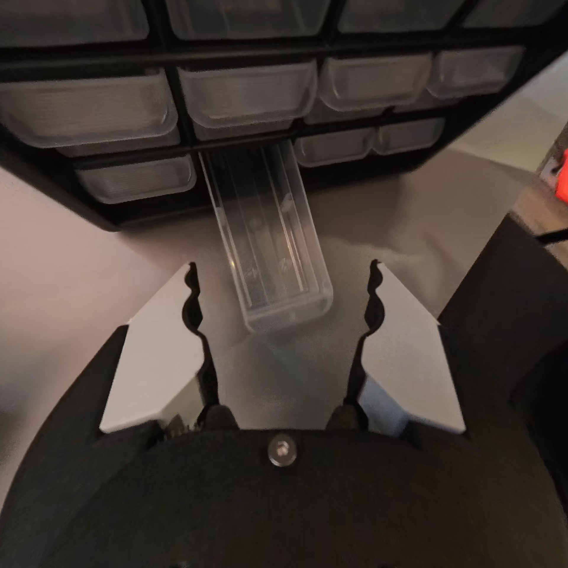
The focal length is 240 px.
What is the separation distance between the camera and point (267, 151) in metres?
0.165

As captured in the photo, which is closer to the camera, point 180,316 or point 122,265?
point 180,316

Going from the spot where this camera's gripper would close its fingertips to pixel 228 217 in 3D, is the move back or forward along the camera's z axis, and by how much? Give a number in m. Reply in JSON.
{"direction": "forward", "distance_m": 0.027}

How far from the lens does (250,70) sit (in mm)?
93

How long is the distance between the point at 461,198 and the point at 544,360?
0.183m

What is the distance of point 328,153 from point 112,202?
0.133m

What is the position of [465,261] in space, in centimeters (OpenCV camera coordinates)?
(17.7, -2.2, 23.2)

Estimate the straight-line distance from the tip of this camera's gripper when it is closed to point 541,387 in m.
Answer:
0.277

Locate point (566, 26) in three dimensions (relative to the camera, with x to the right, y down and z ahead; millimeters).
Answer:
(134, -122, 113)

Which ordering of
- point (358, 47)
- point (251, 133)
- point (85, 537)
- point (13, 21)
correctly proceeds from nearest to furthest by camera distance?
point (85, 537)
point (13, 21)
point (358, 47)
point (251, 133)

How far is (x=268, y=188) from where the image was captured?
175 mm

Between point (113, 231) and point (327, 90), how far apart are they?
0.152 m

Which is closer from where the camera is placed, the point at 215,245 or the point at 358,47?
the point at 358,47

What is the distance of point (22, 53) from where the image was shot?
0.069m

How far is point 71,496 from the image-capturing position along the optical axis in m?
0.046

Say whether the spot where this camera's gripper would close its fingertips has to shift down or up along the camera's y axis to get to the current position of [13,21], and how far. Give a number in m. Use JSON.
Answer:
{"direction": "up", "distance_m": 0.053}

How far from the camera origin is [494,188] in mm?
250

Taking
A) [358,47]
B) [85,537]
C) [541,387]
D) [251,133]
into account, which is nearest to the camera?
[85,537]

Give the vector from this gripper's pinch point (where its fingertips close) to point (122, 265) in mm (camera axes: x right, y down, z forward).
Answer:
(-117, 2, 20)

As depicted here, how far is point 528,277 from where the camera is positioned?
0.857 ft

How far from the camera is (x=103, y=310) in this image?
16.6cm

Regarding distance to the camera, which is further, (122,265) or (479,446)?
(122,265)

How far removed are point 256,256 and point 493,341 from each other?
245 mm

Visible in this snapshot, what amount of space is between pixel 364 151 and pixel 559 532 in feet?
0.604

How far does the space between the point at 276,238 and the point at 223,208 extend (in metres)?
0.045

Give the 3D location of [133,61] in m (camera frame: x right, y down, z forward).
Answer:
(-0.049, -0.072, 0.078)

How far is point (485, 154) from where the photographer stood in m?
0.253
